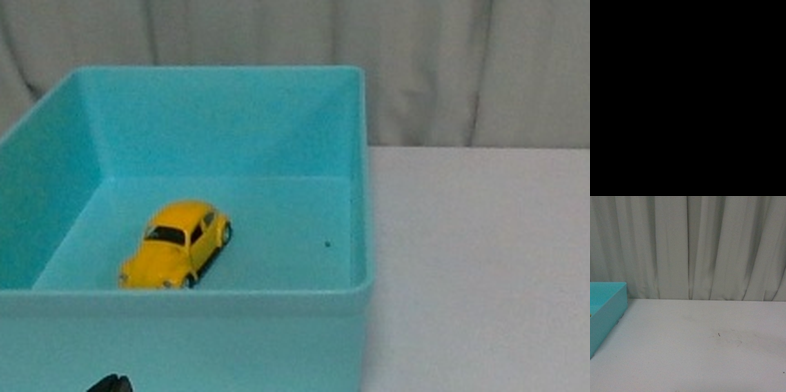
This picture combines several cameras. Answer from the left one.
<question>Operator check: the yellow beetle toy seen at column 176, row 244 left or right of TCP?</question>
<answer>Left</answer>
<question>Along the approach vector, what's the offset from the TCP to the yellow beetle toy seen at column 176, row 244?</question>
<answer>349 mm</answer>
